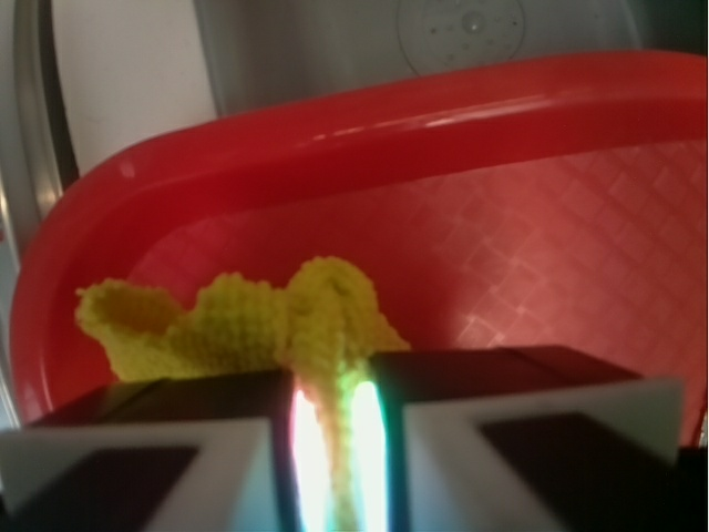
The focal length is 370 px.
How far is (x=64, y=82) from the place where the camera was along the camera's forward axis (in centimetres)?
9.5

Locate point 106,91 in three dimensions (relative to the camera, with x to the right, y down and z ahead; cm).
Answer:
(-6.4, -5.0, 9.6)

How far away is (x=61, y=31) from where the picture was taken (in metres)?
0.094

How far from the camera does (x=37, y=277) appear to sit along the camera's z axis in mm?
82

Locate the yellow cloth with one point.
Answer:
[244, 320]

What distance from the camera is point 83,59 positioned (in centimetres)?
9.5

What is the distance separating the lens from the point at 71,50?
9.4 centimetres

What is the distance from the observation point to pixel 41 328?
0.274ft

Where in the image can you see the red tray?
[533,211]

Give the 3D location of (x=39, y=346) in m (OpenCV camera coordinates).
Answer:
(-0.073, 0.018, 0.084)

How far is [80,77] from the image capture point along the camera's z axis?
0.312ft

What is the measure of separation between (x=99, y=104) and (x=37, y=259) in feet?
0.152

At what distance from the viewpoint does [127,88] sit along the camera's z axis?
96 millimetres
